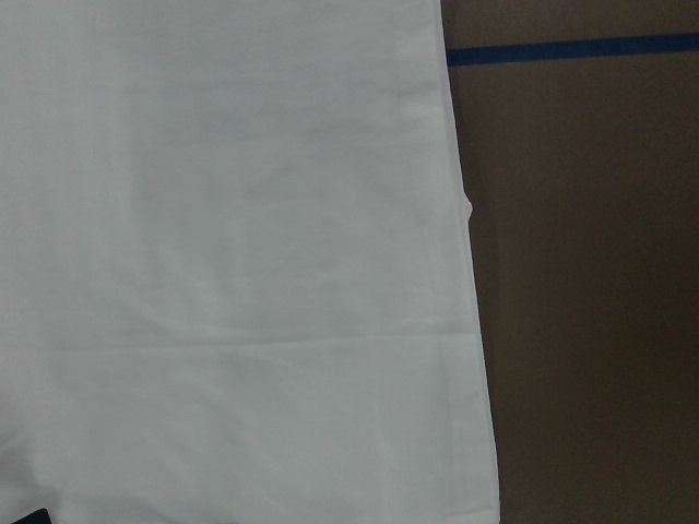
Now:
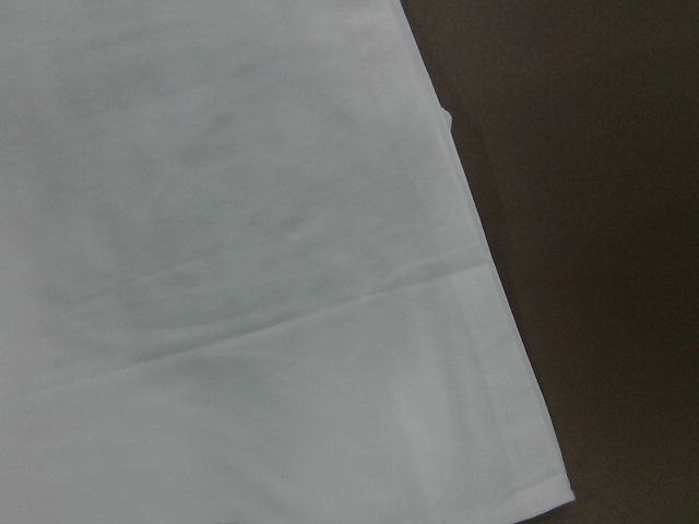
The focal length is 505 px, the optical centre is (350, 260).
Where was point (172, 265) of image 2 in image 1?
[224, 278]
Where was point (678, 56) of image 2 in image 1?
[678, 196]
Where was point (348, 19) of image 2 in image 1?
[406, 107]
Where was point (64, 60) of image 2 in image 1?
[170, 95]
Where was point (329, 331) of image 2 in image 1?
[336, 357]
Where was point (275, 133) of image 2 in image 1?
[326, 191]
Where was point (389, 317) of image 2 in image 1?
[386, 357]
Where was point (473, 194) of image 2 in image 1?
[476, 274]
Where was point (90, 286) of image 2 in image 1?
[158, 279]
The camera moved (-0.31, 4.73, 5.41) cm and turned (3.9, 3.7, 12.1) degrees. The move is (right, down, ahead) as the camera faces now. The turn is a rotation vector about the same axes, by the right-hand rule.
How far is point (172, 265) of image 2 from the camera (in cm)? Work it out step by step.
Same point in image 1: (224, 278)
Lens distortion: small
With the camera's turn undone = (224, 278) rotated by (-3.9, -3.7, -12.1) degrees = (198, 343)
Disparity in y = 343 - 265 = 78 px
Pixels from centre = 343 - 260 = 83 px
Depth = (focal length * move down - pixels from centre * move ahead) / disparity = (505 * 4.73 - 83 * 5.41) / 78 = (2388.65 - 449.03) / 78 = 1939.62 / 78 = 24.9 cm
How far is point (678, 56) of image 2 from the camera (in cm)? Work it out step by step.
Same point in image 1: (678, 196)
Lens distortion: small
With the camera's turn undone = (678, 196) rotated by (-3.9, -3.7, -12.1) degrees = (615, 172)
Disparity in y = 172 - 56 = 116 px
Pixels from centre = 172 - 260 = -88 px
Depth = (focal length * move down - pixels from centre * move ahead) / disparity = (505 * 4.73 - (-88) * 5.41) / 116 = (2388.65 - (-476.08)) / 116 = 2864.73 / 116 = 24.7 cm
